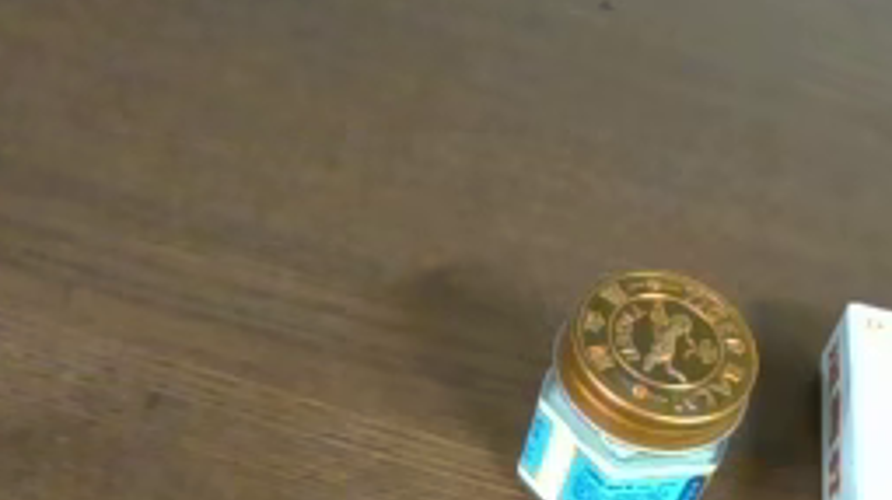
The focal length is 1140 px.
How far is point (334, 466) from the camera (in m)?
0.252
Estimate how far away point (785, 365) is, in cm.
30.1
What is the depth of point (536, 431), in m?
0.245
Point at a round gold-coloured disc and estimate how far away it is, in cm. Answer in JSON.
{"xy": [659, 347], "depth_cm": 22.4}
